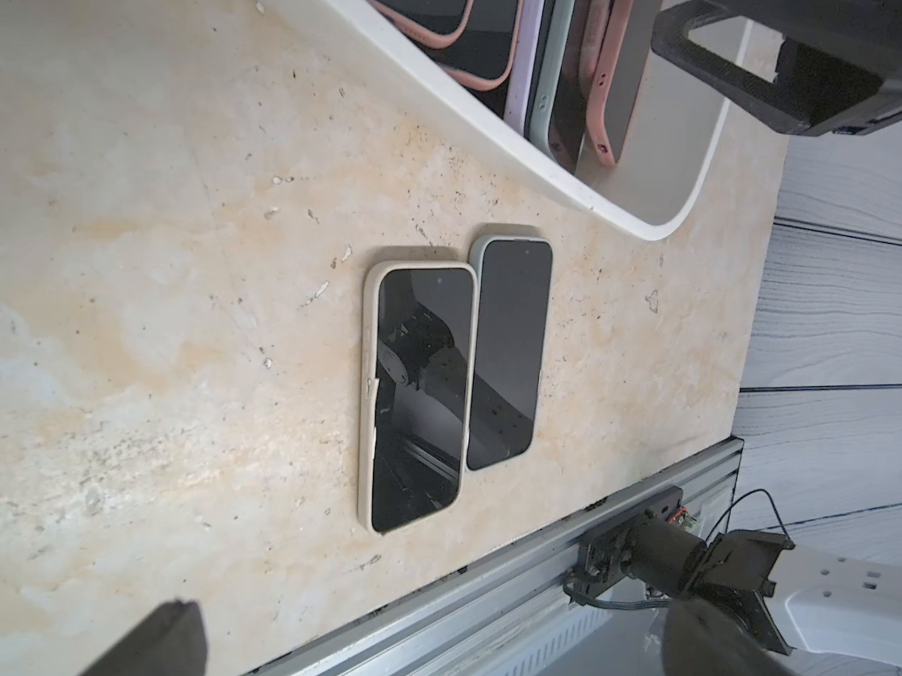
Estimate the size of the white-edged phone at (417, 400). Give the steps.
True size ~ 14.5 cm
Edge pixels: (413, 520), (422, 261)
Apparent size = sqrt((422 - 413)**2 + (520 - 261)**2) = 259 px
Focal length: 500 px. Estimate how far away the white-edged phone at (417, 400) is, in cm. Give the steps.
Depth = focal length * true size / apparent size = 500 * 14.5 / 259 = 28.0 cm
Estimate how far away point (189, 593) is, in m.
0.232
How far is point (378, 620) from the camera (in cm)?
31.5
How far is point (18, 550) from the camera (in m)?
0.187
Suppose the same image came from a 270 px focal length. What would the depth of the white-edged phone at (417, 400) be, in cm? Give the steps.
Depth = focal length * true size / apparent size = 270 * 14.5 / 259 = 15.1 cm
